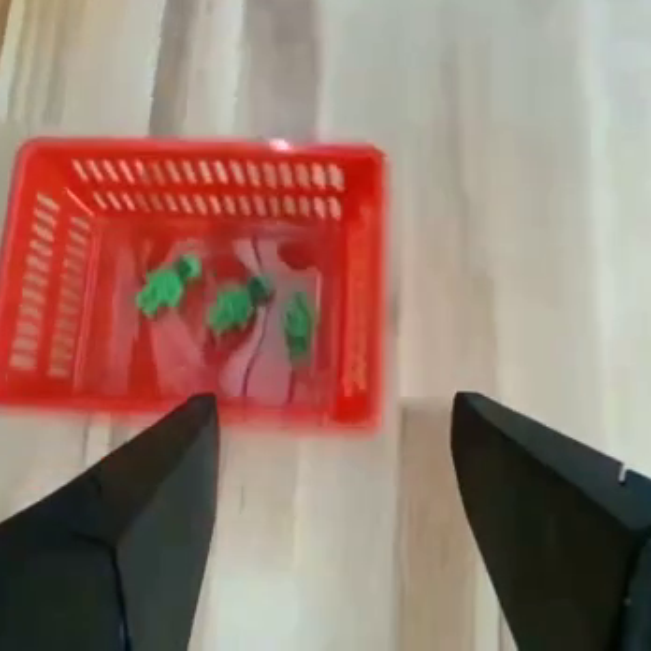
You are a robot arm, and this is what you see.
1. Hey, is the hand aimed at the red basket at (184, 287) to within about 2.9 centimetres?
Nope
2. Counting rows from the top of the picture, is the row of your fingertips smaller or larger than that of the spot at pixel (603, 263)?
Larger
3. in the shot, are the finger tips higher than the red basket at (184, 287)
Nope
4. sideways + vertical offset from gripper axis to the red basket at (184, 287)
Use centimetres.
left: 6.0 and down: 3.4
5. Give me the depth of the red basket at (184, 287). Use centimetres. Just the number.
28.7
